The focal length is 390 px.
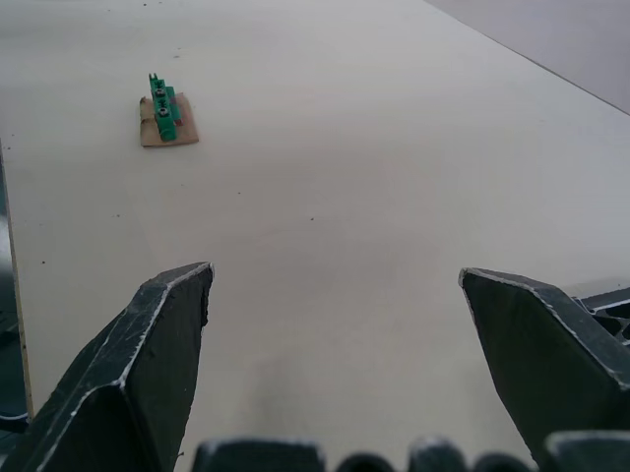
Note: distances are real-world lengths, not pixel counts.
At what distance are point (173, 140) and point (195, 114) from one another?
1.08 inches

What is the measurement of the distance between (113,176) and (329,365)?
0.143 m

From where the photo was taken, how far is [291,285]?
0.521 ft

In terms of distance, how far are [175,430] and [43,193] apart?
0.161 meters

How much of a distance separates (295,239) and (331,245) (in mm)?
16

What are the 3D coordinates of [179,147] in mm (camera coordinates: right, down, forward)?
(-76, -49, 213)

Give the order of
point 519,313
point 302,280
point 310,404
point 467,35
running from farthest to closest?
point 467,35, point 302,280, point 310,404, point 519,313

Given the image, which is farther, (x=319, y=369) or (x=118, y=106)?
(x=118, y=106)

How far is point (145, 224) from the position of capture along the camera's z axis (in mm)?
176

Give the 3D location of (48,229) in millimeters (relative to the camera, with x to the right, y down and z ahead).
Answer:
(-118, -3, 169)

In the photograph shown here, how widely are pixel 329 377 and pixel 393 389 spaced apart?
22 millimetres

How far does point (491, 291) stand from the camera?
0.294 ft

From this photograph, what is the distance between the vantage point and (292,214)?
0.613 feet

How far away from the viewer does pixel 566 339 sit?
2.57 inches

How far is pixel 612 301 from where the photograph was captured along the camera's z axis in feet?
0.476

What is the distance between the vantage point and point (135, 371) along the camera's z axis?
0.060 metres

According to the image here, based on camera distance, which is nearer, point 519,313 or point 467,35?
point 519,313

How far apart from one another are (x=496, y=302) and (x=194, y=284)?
0.069 metres

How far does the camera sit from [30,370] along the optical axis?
5.14 inches

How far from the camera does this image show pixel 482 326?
0.094m

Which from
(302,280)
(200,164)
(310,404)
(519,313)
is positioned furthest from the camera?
(200,164)

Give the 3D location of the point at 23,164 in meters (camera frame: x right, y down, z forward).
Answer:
(-0.149, -0.037, 0.195)

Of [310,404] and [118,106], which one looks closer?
[310,404]
